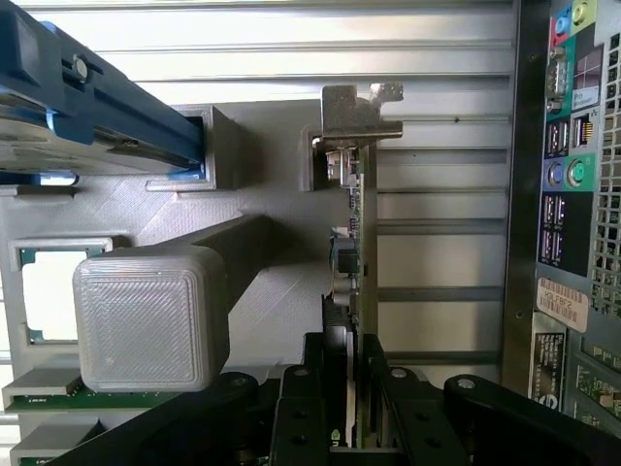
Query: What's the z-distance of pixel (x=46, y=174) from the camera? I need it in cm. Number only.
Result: 20.1
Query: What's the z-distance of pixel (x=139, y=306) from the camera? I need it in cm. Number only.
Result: 7.4
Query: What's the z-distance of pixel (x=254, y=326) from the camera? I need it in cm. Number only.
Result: 22.0
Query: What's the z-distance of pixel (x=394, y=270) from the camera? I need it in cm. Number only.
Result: 22.2
